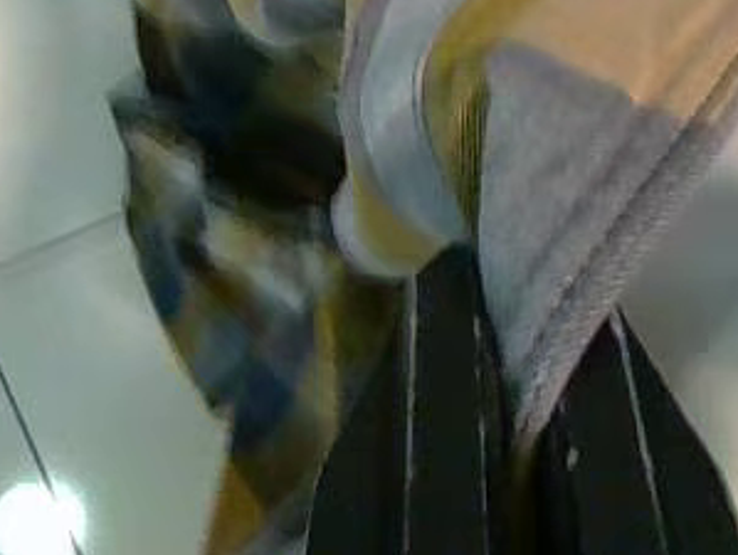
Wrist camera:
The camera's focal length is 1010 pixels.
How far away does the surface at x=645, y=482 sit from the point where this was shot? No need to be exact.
7 cm.
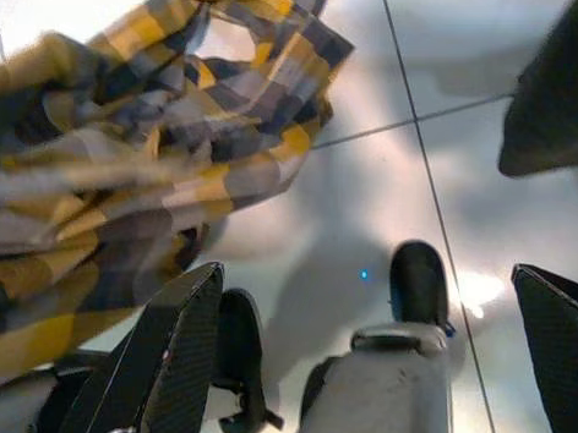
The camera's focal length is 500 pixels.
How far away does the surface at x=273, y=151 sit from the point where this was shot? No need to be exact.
55 cm.
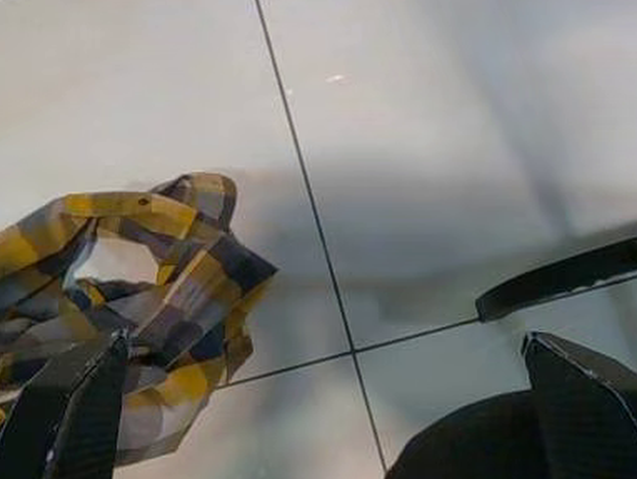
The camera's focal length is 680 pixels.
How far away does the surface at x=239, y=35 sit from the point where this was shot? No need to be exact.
81 cm.
